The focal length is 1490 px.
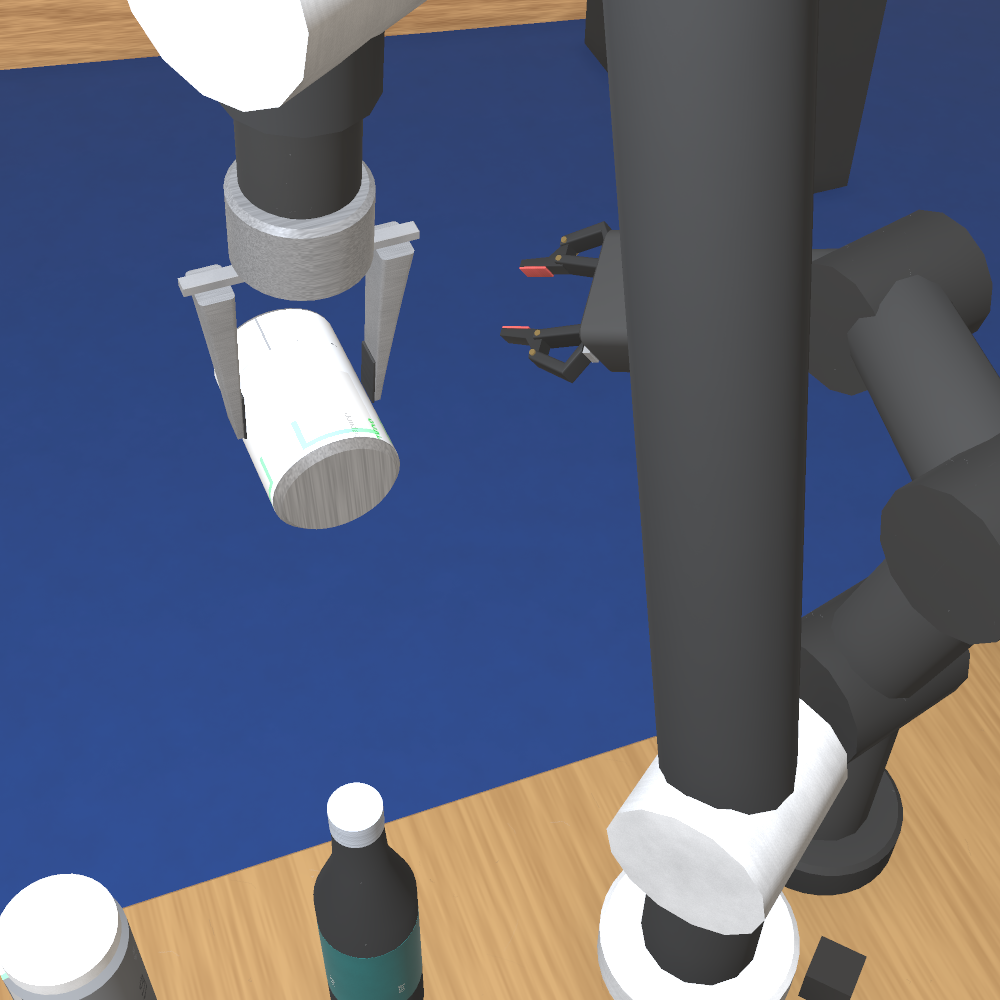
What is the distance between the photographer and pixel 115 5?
301.0cm

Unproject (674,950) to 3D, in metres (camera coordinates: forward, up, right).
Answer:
(0.914, -0.277, 0.107)

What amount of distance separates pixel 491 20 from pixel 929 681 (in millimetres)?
2583

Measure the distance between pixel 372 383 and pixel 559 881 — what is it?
15.46 inches

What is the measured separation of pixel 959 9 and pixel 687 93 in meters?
3.057

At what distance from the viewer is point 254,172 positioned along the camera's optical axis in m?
0.672

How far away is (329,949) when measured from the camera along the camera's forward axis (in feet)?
2.851

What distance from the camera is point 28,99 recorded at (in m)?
2.992

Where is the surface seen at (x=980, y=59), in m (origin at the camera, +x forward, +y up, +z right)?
(3.124, 0.925, 1.009)

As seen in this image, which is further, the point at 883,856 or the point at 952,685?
the point at 883,856

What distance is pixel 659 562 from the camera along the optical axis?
68.7cm

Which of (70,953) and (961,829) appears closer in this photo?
(70,953)

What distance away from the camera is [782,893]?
3.213ft

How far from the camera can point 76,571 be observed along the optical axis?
215.5 centimetres

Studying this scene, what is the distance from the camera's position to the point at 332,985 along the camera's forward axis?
2.989ft

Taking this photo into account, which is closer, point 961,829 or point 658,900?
point 658,900

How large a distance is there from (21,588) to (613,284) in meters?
1.387

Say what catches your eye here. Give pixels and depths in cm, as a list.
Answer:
- bottle [367,905]: 83.0 cm
- cube [832,972]: 94.4 cm
